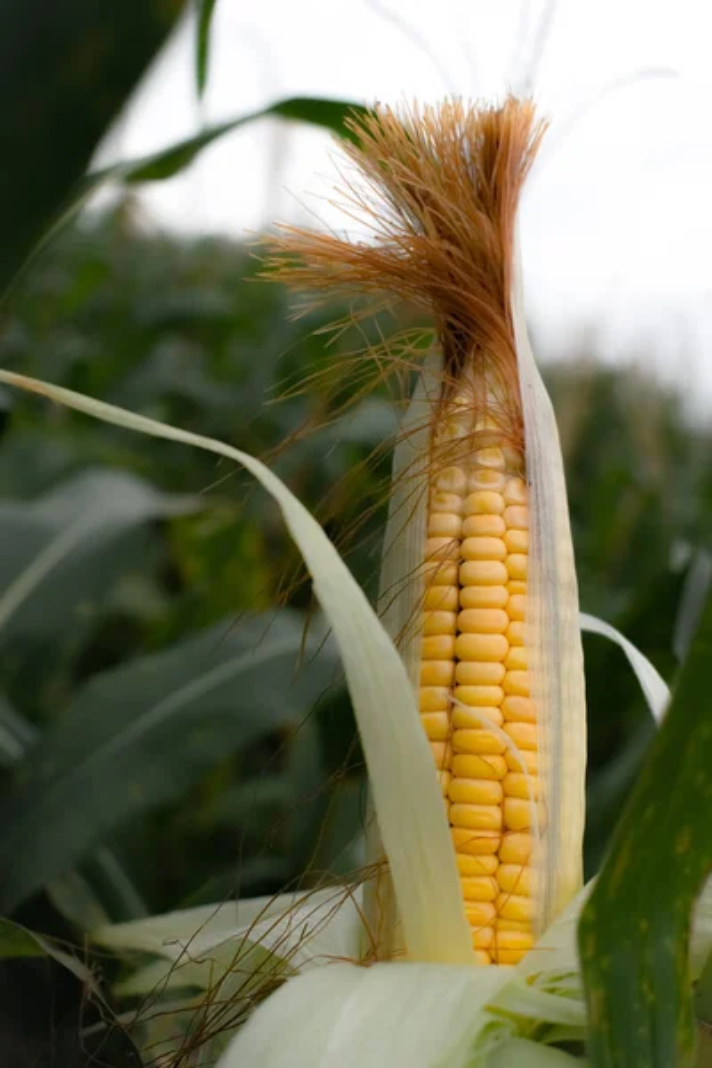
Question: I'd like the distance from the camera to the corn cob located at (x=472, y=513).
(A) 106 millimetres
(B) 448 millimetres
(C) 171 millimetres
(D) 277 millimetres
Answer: (B) 448 millimetres

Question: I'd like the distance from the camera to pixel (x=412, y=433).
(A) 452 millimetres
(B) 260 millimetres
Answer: (A) 452 millimetres

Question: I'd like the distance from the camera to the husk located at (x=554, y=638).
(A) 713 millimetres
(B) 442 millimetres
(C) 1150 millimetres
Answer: (B) 442 millimetres

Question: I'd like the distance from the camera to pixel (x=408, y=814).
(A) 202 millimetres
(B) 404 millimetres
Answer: (B) 404 millimetres

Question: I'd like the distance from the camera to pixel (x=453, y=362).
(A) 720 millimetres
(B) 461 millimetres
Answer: (B) 461 millimetres

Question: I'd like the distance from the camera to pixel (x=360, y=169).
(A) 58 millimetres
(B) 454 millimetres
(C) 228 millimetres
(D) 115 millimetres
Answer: (B) 454 millimetres

